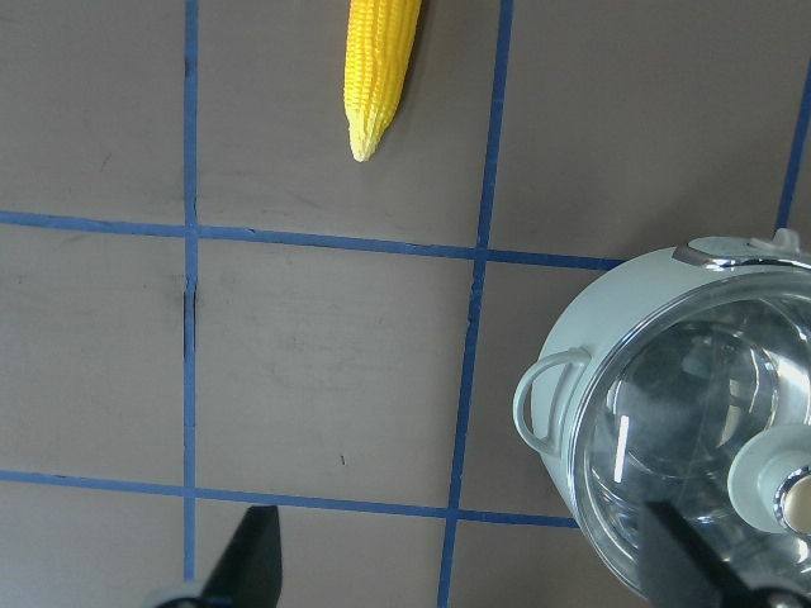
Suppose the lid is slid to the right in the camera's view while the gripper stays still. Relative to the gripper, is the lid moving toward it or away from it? away from it
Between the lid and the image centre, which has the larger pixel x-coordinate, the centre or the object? the object
